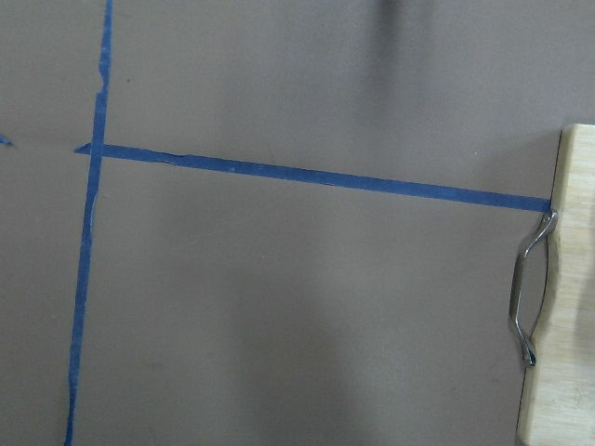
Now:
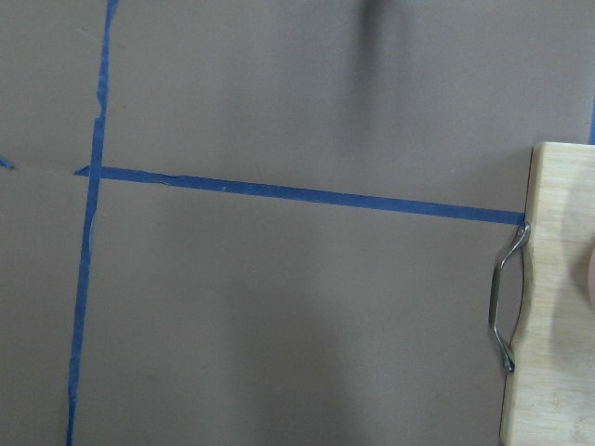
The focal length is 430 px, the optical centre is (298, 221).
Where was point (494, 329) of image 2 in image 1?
[514, 321]
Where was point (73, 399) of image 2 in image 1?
[74, 386]
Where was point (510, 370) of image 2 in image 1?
[531, 363]
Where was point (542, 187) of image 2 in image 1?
[571, 172]
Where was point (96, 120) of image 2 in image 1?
[98, 95]
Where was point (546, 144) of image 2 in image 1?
[577, 126]
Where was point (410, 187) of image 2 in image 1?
[430, 170]
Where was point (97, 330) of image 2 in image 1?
[98, 315]
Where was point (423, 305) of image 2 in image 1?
[440, 294]
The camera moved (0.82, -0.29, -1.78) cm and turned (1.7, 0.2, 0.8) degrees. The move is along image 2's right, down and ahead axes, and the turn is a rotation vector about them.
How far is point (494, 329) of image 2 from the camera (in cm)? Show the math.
In image 1: (514, 321)
Lens distortion: small
Corrected for the turn = (514, 321) rotated by (-1.7, -0.2, -0.8) degrees = (515, 331)
Disparity in x = 515 - 494 = 21 px
Pixels from centre = 515 - 298 = 217 px
Depth = (focal length * move right - pixels from centre * move ahead) / disparity = (430 * 0.82 - 217 * (-1.78)) / 21 = (352.6 - (-386.26)) / 21 = 738.86 / 21 = 35.2 cm
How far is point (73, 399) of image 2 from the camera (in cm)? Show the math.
In image 1: (74, 386)
Lens distortion: small
Corrected for the turn = (74, 386) rotated by (-1.7, -0.2, -0.8) degrees = (72, 404)
Disparity in y = 404 - 399 = 5 px, too small to triangulate
Depth ≈ 37.5 cm
